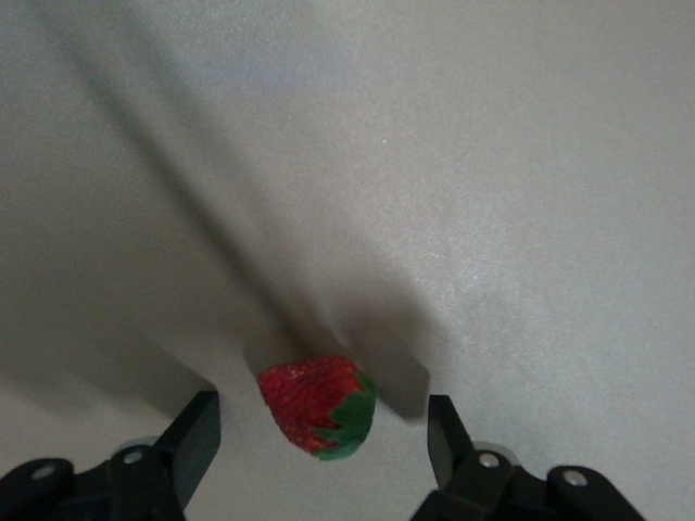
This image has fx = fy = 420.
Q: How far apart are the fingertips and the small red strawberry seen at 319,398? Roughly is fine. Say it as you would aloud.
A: forty millimetres
